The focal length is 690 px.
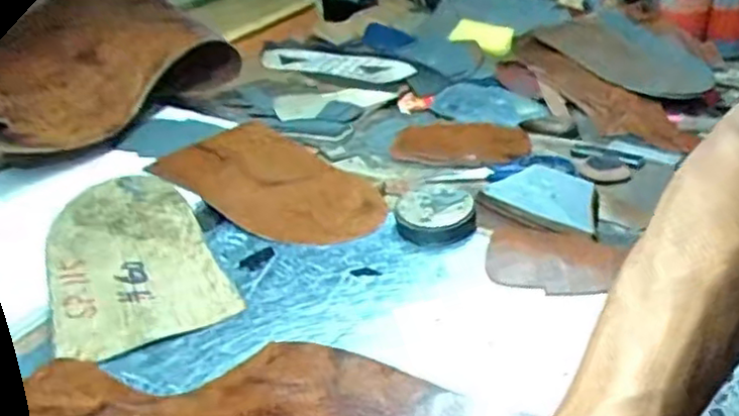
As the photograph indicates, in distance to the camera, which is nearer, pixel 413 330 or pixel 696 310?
pixel 696 310

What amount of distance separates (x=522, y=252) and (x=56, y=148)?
1.659 feet

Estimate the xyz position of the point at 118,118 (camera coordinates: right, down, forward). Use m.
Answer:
(-0.290, -0.103, 0.793)

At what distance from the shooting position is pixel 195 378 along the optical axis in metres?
0.521

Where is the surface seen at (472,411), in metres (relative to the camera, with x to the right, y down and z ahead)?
(0.070, 0.138, 0.467)

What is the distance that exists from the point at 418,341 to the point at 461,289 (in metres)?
0.074

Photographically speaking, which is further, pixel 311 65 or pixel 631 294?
pixel 311 65

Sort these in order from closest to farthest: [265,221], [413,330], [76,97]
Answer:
[413,330] < [265,221] < [76,97]

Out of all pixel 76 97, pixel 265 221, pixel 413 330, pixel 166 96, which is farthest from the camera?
pixel 166 96

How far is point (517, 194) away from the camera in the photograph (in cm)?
71.1

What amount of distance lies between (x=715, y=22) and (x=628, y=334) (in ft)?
2.988

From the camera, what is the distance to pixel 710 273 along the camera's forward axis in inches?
12.45

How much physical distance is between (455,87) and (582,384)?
786 millimetres

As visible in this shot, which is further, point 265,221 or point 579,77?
point 579,77

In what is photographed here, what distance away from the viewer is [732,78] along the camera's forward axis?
0.981 meters

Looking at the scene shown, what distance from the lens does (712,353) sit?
12.11 inches

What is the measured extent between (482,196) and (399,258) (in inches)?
5.11

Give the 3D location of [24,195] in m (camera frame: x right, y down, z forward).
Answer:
(-0.378, -0.014, 0.753)

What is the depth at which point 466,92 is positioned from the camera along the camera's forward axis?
1.040 metres

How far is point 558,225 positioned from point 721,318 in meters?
0.348

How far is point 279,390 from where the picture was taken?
0.497 metres

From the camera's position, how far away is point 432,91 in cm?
104.3

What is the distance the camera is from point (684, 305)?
30.9 centimetres
